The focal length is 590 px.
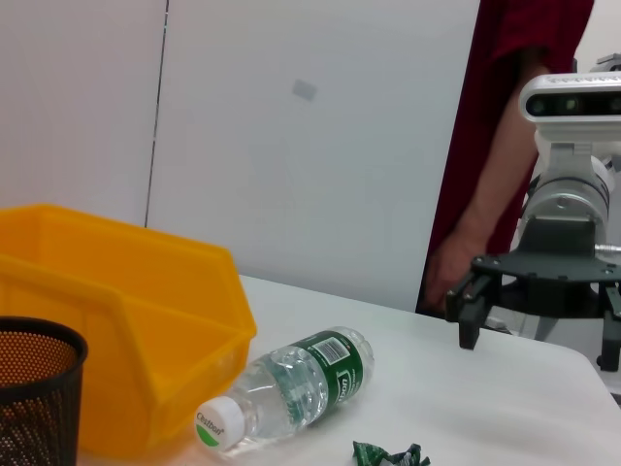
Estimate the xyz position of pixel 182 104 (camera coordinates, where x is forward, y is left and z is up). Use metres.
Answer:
(0.778, 0.159, 0.172)

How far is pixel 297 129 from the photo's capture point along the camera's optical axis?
779 millimetres

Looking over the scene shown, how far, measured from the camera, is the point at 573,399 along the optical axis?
582 mm

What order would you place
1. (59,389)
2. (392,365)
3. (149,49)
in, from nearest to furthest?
(59,389)
(392,365)
(149,49)

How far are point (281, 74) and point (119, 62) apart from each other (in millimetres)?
202

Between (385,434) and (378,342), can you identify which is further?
(378,342)

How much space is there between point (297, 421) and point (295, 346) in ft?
0.195

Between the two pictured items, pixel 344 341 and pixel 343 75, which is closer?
pixel 344 341

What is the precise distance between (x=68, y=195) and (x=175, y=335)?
24.3 cm

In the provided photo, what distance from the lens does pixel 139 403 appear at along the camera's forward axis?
0.339 meters

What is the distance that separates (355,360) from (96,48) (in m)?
0.420

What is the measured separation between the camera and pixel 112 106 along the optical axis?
0.677 metres

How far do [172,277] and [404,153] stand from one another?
40.9 centimetres

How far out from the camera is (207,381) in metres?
0.404

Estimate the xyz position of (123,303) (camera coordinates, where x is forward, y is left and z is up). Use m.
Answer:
(0.338, 0.103, -0.039)

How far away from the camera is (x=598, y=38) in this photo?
2090 millimetres

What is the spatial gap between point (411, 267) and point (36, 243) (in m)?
0.482

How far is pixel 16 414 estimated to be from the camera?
0.261 metres

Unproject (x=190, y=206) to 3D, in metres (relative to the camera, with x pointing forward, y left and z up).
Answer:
(0.810, 0.155, 0.040)

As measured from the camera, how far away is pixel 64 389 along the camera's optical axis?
277 mm

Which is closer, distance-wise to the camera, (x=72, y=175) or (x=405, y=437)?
(x=405, y=437)

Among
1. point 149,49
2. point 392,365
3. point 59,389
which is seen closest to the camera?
point 59,389

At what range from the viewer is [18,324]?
319 mm
